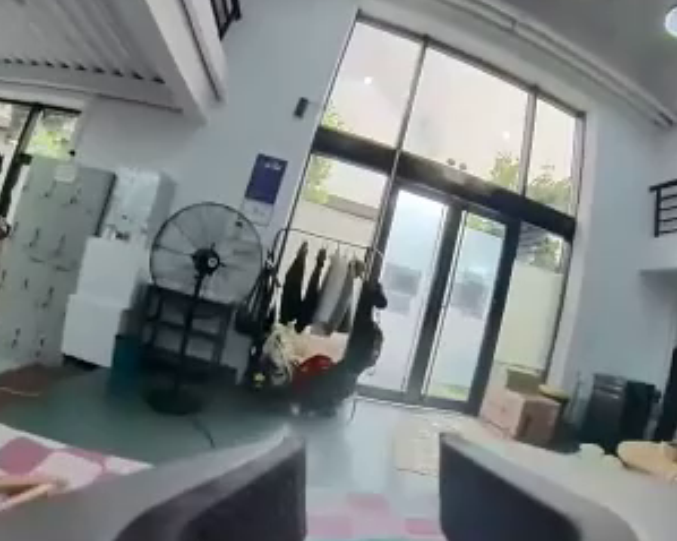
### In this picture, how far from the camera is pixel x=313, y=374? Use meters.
2.991 meters.

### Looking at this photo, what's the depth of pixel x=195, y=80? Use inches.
102.6 inches.

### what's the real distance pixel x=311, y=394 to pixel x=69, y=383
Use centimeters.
190.5 centimeters.

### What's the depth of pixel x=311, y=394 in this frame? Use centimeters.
296.8 centimeters.

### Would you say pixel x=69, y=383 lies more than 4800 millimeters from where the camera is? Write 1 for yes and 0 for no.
0

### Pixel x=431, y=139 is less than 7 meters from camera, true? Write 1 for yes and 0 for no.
1

